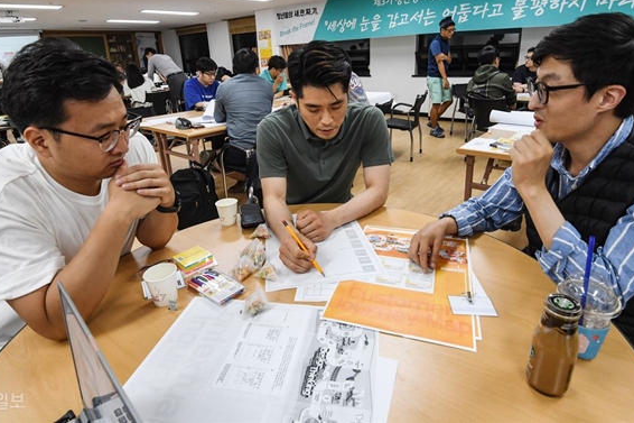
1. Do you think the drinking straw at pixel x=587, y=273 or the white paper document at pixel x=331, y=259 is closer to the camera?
drinking straw
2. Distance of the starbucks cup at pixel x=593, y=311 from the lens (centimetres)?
61
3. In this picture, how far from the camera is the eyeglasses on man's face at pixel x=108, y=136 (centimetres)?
77
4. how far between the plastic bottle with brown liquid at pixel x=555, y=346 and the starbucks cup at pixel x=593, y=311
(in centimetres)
11
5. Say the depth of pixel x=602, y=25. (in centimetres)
79
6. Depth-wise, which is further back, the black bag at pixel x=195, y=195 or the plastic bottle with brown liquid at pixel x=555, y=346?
black bag
